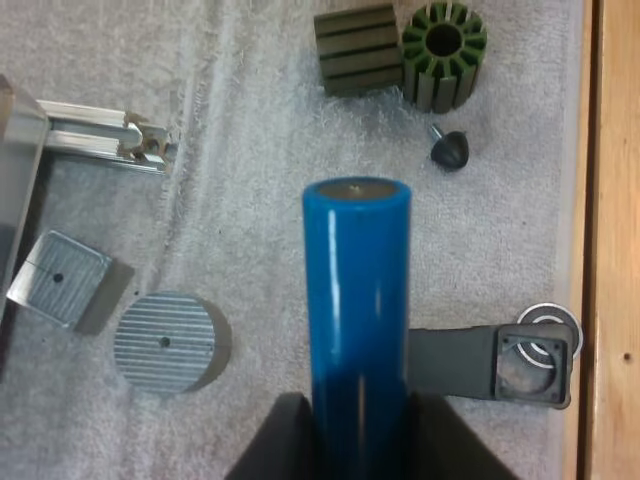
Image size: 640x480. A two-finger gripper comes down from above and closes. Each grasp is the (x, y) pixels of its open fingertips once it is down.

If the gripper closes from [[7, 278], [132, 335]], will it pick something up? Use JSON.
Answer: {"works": false, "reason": "blocked"}

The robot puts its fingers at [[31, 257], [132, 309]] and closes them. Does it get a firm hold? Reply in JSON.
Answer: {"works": false, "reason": "blocked"}

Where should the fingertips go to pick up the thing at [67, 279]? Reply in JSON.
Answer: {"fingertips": [[76, 219], [78, 354]]}

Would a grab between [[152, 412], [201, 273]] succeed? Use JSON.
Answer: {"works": true}

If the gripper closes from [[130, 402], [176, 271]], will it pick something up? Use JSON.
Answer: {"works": true}

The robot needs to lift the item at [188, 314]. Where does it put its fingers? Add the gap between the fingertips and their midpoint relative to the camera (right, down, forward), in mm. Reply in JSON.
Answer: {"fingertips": [[172, 415], [188, 274]], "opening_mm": 70, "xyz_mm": [-77, 47, 308]}

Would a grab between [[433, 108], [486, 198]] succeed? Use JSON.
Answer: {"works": false, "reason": "blocked"}

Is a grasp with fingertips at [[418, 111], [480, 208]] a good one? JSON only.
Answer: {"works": false, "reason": "blocked"}

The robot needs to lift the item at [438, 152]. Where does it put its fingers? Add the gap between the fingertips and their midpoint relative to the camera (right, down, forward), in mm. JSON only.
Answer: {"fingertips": [[410, 145], [488, 166]], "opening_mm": 41, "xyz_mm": [60, -49, 316]}

